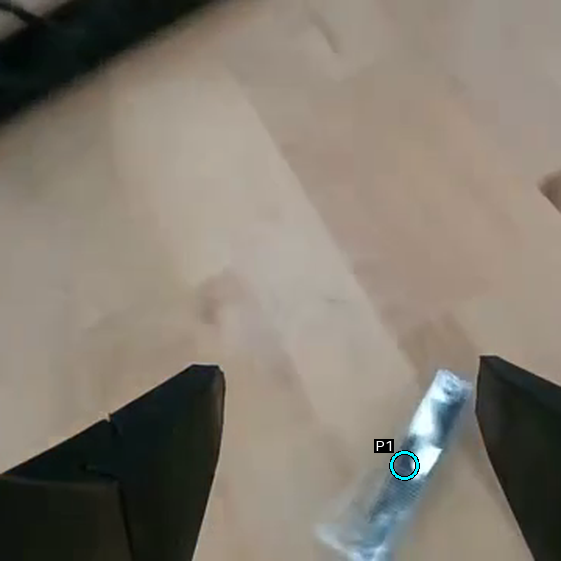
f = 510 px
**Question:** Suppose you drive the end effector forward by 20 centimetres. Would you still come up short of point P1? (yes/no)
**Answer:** No

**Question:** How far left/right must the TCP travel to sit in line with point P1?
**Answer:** Around 3.0 centimetres to the right.

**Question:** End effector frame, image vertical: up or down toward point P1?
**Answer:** Down in the wrist-cam view.

